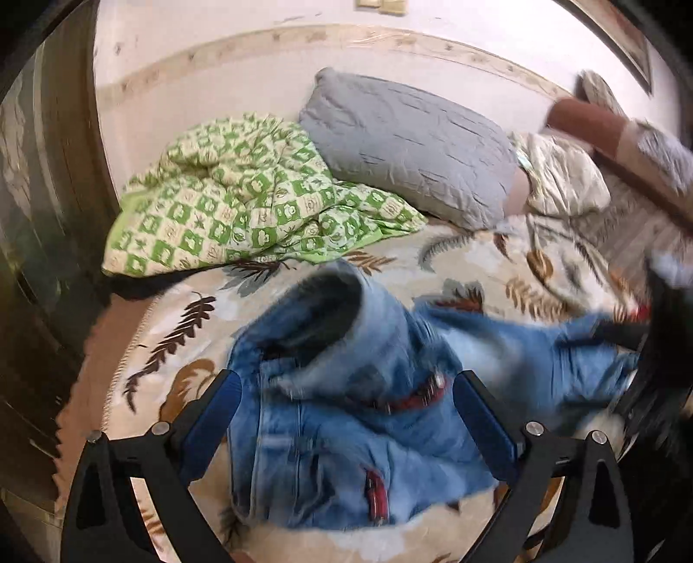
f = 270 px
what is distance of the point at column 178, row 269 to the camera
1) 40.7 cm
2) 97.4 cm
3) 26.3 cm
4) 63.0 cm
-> 1
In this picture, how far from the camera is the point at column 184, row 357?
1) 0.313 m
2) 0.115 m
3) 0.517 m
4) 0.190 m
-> 1
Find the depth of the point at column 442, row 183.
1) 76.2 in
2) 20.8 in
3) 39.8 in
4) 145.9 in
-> 2
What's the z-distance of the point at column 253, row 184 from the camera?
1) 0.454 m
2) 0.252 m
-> 1
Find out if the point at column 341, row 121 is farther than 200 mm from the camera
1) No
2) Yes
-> 2
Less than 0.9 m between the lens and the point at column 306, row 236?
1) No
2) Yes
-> 2
